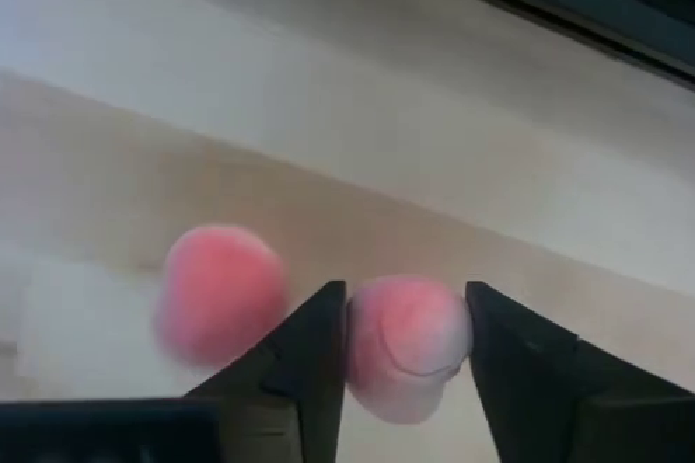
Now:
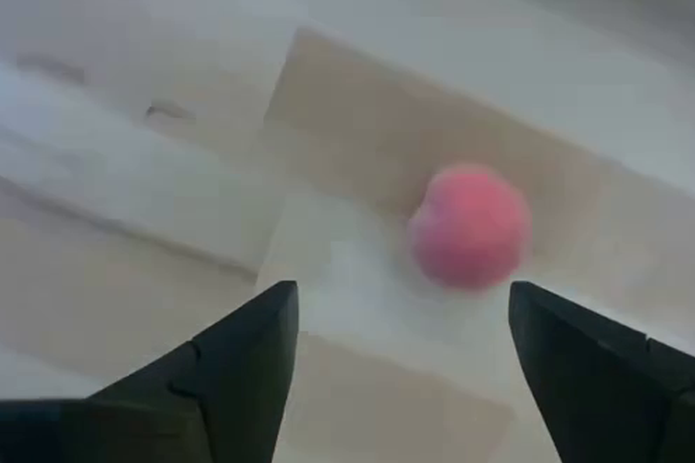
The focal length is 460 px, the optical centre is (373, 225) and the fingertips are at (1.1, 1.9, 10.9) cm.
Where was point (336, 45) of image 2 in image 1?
[57, 95]
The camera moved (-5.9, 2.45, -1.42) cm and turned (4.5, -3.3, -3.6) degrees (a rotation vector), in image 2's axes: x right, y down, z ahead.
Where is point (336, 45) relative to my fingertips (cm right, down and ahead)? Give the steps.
Same point in image 1: (57, 95)
Lens distortion: small
Without the rotation = (57, 95) rotated by (-4.5, 3.3, 3.6) degrees = (107, 120)
Parallax in x = 107 − 336 = -229 px
Pixels from centre = 107 − 373 = -266 px
Depth = (focal length × move right − pixels from centre × move ahead) / parallax = (460 × (-5.9) − (-266) × (-1.42)) / (-229) = (-2714 − 377.72) / (-229) = -3091.72 / (-229) = 13.5 cm
Right of the camera = (x − centre x) × depth / focal length = (336 − 373) × 13.5 / 460 = -1.1 cm
Down from the camera = (y − centre y) × depth / focal length = (45 − 225) × 13.5 / 460 = -5.3 cm
Offset = (right, down, depth) − fingertips = (-1.1, -5.3, 13.5) − (1.1, 1.9, 10.9) = (-2.2, -7.2, 2.6) cm
Would closing now pinch that exact spot? no
